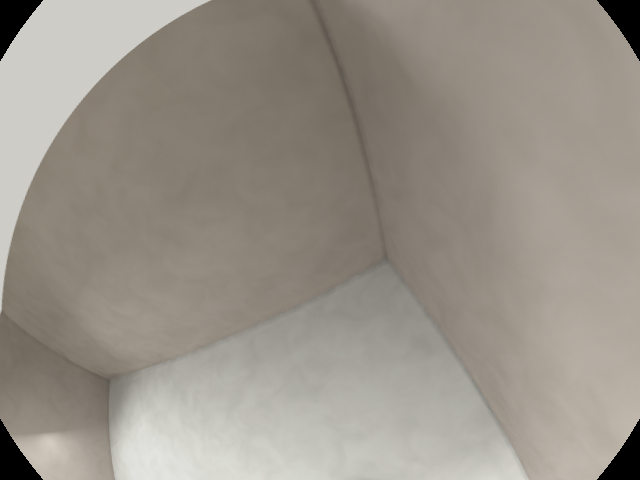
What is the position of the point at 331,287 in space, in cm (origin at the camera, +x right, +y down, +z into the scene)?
(13.8, 56.9, 260.3)

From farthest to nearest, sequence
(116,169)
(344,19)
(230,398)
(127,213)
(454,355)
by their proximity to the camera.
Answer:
(230,398) → (454,355) → (127,213) → (116,169) → (344,19)

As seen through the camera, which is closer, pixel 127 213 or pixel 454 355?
pixel 127 213

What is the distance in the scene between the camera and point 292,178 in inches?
62.02

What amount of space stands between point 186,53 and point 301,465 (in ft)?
10.93

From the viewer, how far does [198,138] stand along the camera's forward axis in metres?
1.15

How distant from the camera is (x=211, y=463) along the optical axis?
4.578 ft

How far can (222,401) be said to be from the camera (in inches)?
77.82

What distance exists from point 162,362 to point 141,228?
8.905 feet

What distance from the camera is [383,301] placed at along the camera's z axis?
2272 mm

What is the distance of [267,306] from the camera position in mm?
2432

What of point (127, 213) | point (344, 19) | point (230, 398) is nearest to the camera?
point (344, 19)

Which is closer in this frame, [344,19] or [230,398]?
[344,19]

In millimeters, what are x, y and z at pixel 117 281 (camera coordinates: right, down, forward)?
(-1983, 406, 1490)

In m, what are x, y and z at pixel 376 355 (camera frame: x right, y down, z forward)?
(0.553, 1.131, 1.912)

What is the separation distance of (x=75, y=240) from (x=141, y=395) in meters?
3.02

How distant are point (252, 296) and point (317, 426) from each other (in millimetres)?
1518

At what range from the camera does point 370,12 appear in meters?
0.57

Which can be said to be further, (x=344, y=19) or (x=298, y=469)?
(x=298, y=469)

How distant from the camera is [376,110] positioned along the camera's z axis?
111.8 cm

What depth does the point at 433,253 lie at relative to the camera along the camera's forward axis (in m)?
1.38

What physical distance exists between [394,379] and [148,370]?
388.6 cm

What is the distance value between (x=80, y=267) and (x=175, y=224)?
129.4 cm
